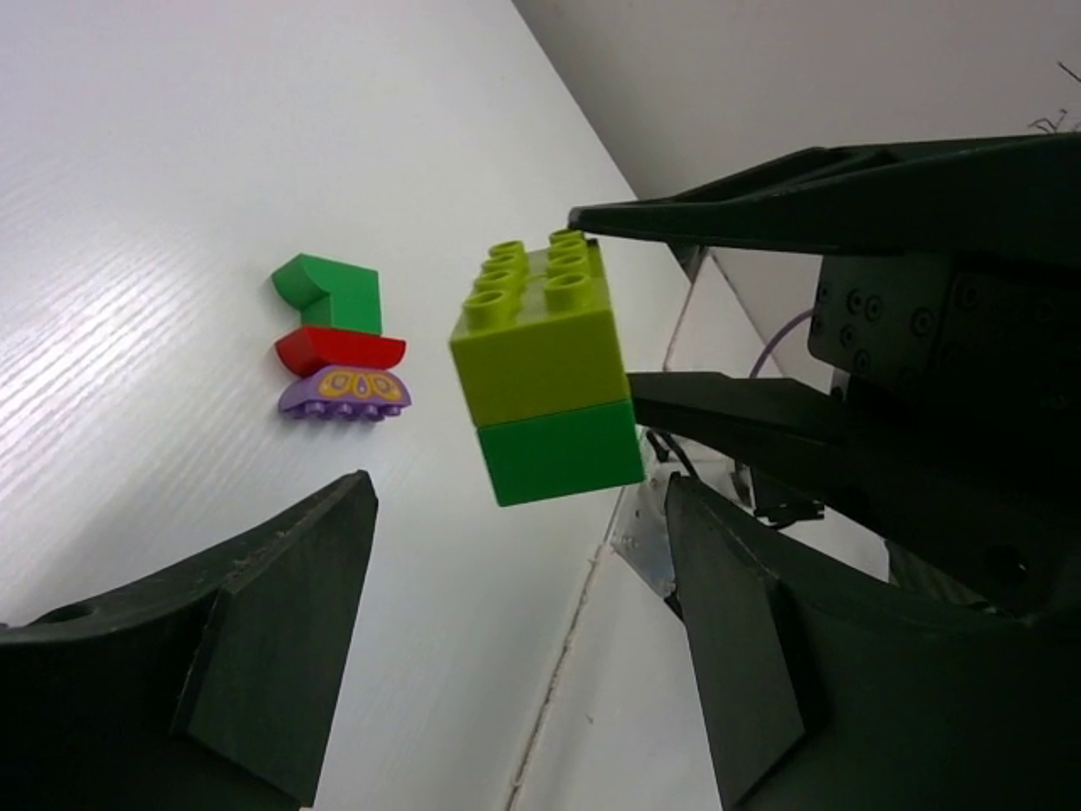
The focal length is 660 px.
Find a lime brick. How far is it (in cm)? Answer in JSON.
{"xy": [534, 342], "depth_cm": 12.3}
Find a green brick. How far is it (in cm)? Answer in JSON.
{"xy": [571, 451], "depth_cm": 13.3}
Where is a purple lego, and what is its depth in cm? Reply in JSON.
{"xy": [347, 392], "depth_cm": 34.3}
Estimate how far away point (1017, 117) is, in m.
0.569
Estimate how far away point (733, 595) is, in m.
0.098
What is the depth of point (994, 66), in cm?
55.1
